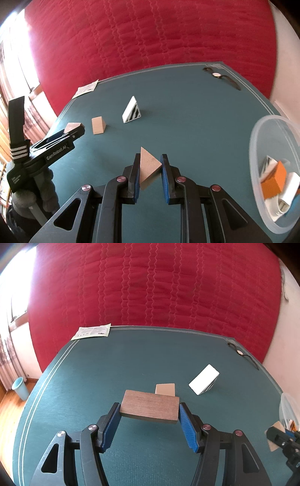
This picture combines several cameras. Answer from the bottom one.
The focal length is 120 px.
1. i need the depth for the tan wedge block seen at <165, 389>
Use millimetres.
176 mm
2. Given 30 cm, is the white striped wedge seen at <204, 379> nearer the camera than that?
yes
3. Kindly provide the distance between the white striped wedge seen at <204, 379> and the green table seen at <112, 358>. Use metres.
0.205 m
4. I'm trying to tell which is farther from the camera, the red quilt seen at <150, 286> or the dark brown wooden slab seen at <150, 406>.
the red quilt
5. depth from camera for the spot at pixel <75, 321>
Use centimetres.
40.4 cm
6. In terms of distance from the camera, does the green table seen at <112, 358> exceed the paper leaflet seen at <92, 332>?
no
